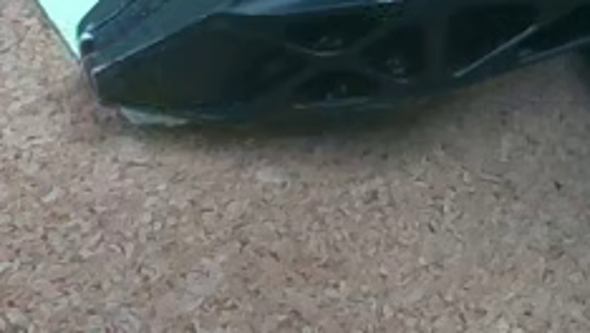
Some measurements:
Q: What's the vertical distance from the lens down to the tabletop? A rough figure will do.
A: Approximately 3 inches.
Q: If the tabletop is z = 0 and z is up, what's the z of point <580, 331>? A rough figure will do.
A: Approximately 0 inches.
